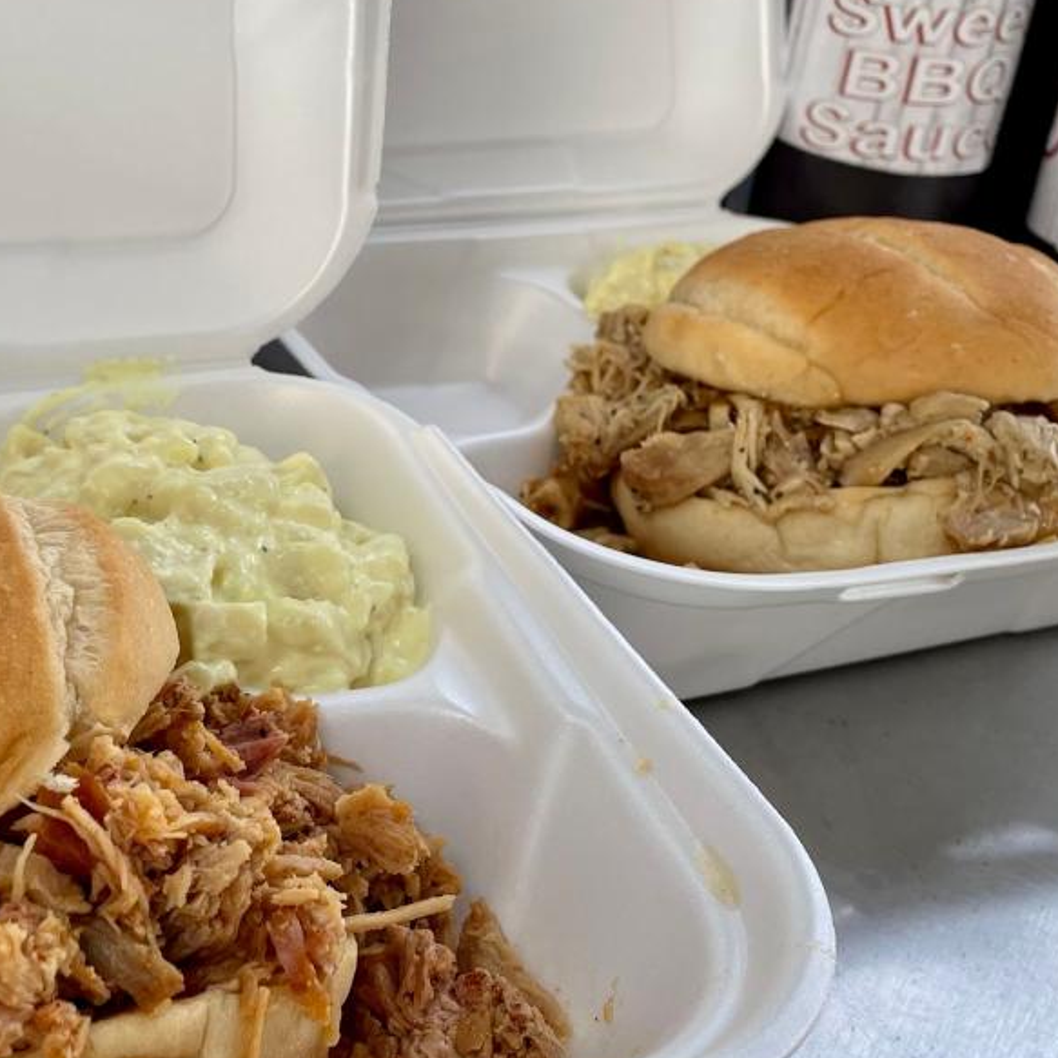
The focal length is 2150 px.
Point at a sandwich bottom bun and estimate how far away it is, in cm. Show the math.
Location: (797, 527)
Endpoints: (630, 532), (942, 523)
Span in pixels = sqrt((942 - 630)^2 + (532 - 523)^2) = 312 px
Real span ≈ 6.3 cm
Depth = focal length * real span / span in pixels = 2150 * 6.3 / 312 = 43.4 cm
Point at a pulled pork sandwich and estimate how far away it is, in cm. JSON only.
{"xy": [846, 405], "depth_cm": 44.5}
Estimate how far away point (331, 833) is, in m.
0.345
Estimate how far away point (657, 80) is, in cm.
56.9
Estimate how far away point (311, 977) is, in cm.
31.5
